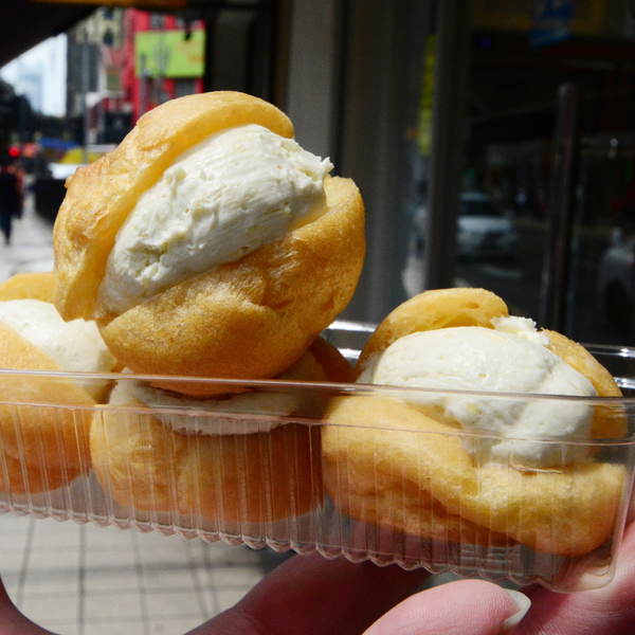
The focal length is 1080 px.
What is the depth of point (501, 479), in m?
0.203
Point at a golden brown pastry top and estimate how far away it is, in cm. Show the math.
Position in the image: (483, 315)
Endpoints: (398, 307), (620, 392)
Size in the image = √((620 - 398)² + (392 - 307)²) = 238 px
Real size ≈ 5.0 cm
Distance = focal length · real size / size in the image = 1080 · 5.0 / 238 = 22.7 cm
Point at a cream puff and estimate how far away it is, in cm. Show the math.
Position in the image: (209, 242)
Endpoints: (56, 268), (363, 217)
Size in the image = √((363 - 56)² + (268 - 217)²) = 311 px
Real size ≈ 6.1 cm
Distance = focal length · real size / size in the image = 1080 · 6.1 / 311 = 21.2 cm
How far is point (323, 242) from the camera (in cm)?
21.0
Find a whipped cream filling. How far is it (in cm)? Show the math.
Position in the image: (493, 375)
Endpoints: (389, 347), (588, 430)
Size in the image = √((588 - 389)² + (430 - 347)²) = 216 px
Real size ≈ 4.2 cm
Distance = focal length · real size / size in the image = 1080 · 4.2 / 216 = 21.0 cm
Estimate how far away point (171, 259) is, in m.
0.209
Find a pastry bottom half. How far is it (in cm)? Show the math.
Position in the image: (457, 488)
Endpoints: (324, 448), (614, 526)
Size in the image = √((614 - 324)² + (526 - 448)²) = 300 px
Real size ≈ 5.7 cm
Distance = focal length · real size / size in the image = 1080 · 5.7 / 300 = 20.5 cm
